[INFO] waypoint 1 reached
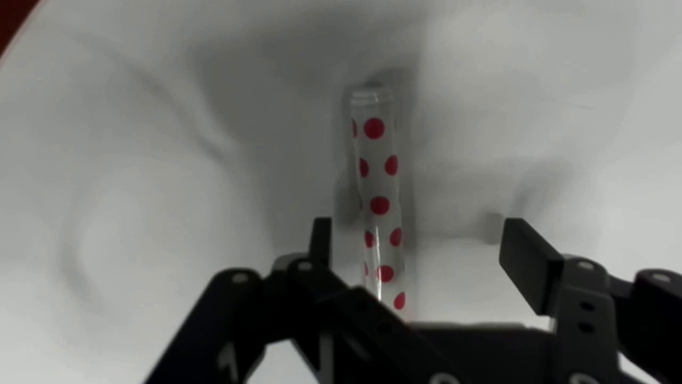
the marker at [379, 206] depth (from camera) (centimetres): 16
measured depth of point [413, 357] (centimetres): 7
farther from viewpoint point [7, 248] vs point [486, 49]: point [7, 248]
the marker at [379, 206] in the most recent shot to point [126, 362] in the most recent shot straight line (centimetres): 16
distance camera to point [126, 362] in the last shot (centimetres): 20
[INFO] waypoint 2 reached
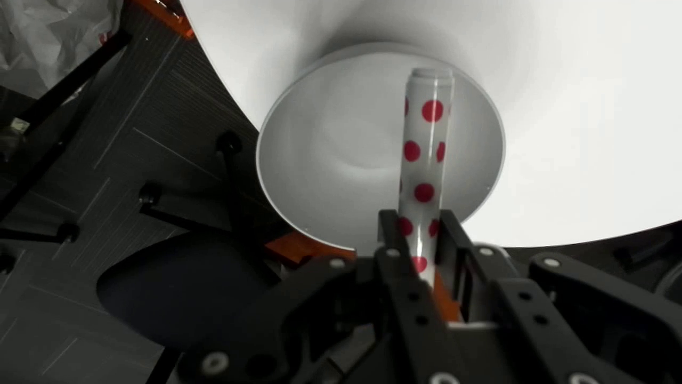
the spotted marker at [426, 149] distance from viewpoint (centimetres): 15
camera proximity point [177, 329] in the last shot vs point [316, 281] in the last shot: point [316, 281] in the last shot
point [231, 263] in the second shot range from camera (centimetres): 86
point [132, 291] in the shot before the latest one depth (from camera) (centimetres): 19
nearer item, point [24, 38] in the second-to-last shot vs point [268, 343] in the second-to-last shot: point [268, 343] in the second-to-last shot
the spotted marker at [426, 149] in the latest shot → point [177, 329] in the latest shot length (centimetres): 105
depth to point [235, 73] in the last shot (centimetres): 29
